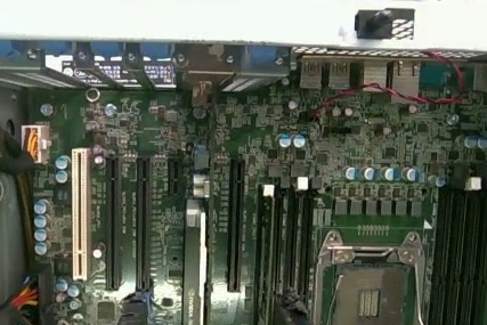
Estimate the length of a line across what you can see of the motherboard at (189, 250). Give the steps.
Actual size ≈ 27.3 cm
Edges: (36, 257), (435, 239)
Size in the image = √((435 − 36)² + (257 − 239)²) = 399 px
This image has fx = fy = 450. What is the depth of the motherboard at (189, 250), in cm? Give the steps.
Distance = focal length × actual size ÷ size in the image = 450 × 27.3 ÷ 399 = 30.8 cm
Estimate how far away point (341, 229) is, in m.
0.30
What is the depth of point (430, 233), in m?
0.31
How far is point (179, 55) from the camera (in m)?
0.18
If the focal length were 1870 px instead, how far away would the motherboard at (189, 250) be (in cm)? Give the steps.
Distance = focal length × actual size ÷ size in the image = 1870 × 27.3 ÷ 399 = 127.9 cm
